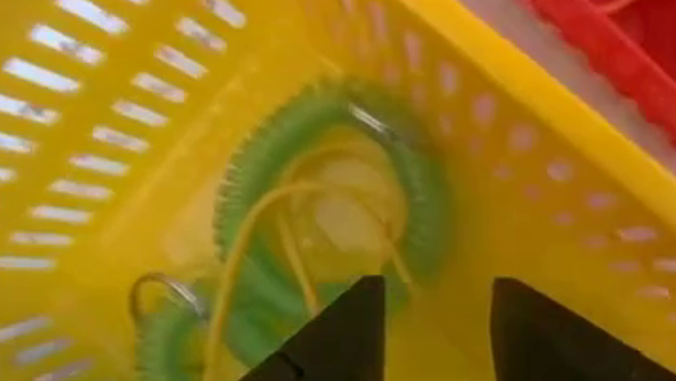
The camera is separated from the yellow basket located at (74, 78) by 12.2 cm.
From where the picture was taken, the surface at (402, 165) is about 12.4 cm away.
Along the camera's viewing axis, the surface at (669, 4) is 12.1 cm out.
Measured from the camera, the surface at (235, 268) is 13.4 cm away.
